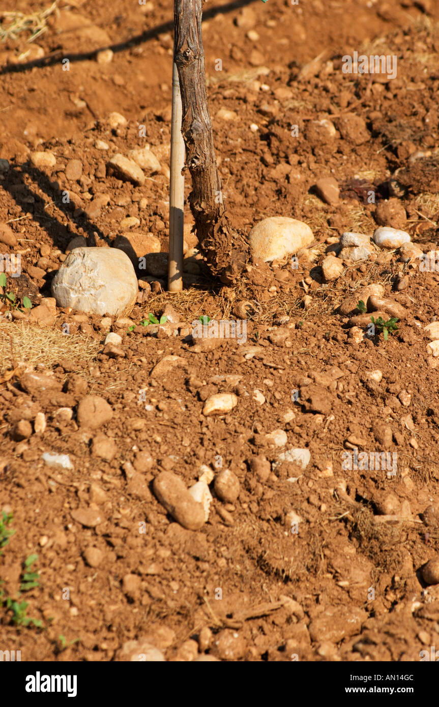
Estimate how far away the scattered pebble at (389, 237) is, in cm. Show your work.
Endpoints: (372, 236), (410, 240)
Actual span ~ 27.6 cm
Span in the image = sqrt((410 - 372)**2 + (240 - 236)**2) = 38 px
Focal length ~ 540 px
Depth = focal length * actual span / span in the image = 540 * 27.6 / 38 = 392.2 cm
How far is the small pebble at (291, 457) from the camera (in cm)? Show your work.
Endpoints: (279, 454), (310, 459)
Actual span ~ 16.2 cm
Span in the image = sqrt((310 - 279)**2 + (459 - 454)**2) = 31 px
Depth = focal length * actual span / span in the image = 540 * 16.2 / 31 = 282.2 cm
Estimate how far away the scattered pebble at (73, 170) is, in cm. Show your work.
Endpoints: (74, 159), (74, 180)
Actual span ~ 17.2 cm
Span in the image = 180 - 159 = 21 px
Depth = focal length * actual span / span in the image = 540 * 17.2 / 21 = 442.3 cm
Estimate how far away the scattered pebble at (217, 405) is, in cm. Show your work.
Endpoints: (203, 404), (237, 403)
Actual span ~ 17.9 cm
Span in the image = sqrt((237 - 203)**2 + (404 - 403)**2) = 34 px
Depth = focal length * actual span / span in the image = 540 * 17.9 / 34 = 284.3 cm
